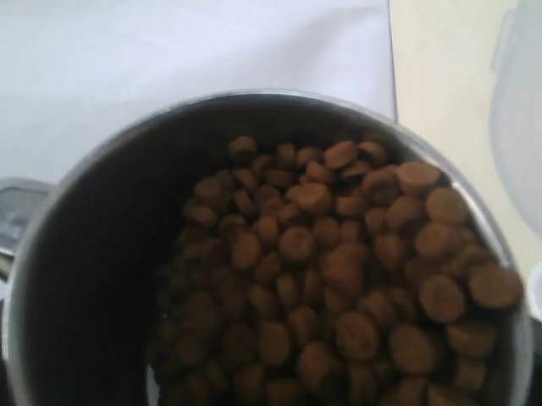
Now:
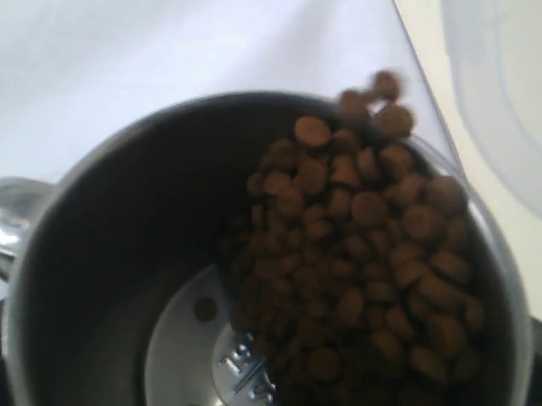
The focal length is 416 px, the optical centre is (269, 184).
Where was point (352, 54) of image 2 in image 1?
[341, 75]
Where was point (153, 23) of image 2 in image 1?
out of view
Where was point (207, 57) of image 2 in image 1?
[204, 27]
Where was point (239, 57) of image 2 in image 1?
[236, 38]
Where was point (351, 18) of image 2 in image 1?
[350, 41]
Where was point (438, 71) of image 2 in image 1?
[410, 118]
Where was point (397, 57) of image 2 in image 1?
[379, 92]
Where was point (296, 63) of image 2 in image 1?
[288, 64]
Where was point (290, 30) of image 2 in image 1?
[291, 32]
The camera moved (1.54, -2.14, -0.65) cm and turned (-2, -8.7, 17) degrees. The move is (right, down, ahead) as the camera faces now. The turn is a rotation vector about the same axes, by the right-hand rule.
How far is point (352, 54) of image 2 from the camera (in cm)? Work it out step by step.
Same point in image 1: (341, 75)
Lens distortion: small
Corrected for the turn = (341, 75) rotated by (2, 8.7, -17) degrees = (369, 29)
Disparity in y = 29 - 54 = -25 px
Pixels from centre = 29 - 184 = -155 px
Depth = (focal length * move down - pixels from centre * move ahead) / disparity = (416 * (-2.14) - (-155) * (-0.65)) / (-25) = (-890.24 - 100.75) / (-25) = -990.99 / (-25) = 39.6 cm
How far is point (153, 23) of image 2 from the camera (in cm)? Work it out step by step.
Same point in image 1: out of view, so can't triangulate
Estimated depth ≈ 37.2 cm
